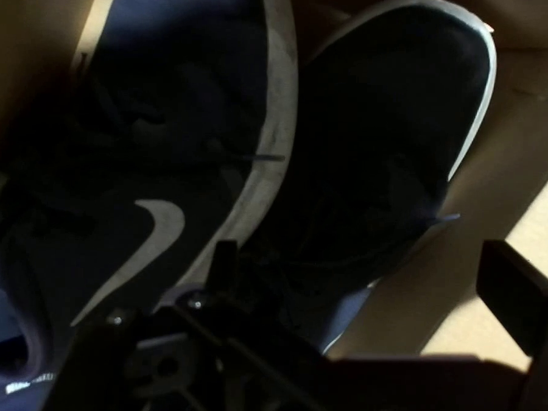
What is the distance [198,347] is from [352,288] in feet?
0.424

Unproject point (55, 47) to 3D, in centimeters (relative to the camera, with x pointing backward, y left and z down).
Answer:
(-23.0, 11.3, -8.2)

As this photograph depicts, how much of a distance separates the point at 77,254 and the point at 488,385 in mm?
172

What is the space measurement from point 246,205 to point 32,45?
0.398 ft

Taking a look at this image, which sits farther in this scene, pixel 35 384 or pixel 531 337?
pixel 35 384

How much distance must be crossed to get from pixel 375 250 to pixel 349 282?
0.021 metres

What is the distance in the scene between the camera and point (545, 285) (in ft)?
0.413

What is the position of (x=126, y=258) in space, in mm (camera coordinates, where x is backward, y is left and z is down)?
(-201, 66, 24)

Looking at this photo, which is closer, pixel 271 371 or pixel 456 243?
pixel 271 371

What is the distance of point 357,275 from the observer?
222mm

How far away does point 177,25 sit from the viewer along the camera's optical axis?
209 mm

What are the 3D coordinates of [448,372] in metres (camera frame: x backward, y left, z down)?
(-0.092, -0.036, 0.034)

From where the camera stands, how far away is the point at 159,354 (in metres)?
0.111

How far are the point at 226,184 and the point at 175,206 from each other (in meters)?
0.026

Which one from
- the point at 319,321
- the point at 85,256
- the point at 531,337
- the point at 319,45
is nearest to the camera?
the point at 531,337

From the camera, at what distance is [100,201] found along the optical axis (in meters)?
0.204

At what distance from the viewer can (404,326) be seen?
233 mm

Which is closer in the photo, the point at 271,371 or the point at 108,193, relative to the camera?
the point at 271,371

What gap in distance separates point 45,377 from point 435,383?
199 millimetres

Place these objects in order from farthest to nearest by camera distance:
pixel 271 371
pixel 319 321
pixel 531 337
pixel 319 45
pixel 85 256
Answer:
pixel 319 45 > pixel 319 321 > pixel 85 256 > pixel 531 337 > pixel 271 371

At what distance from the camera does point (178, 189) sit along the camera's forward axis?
208 mm

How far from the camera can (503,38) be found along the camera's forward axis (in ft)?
0.817

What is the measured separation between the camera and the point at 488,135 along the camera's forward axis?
247 millimetres
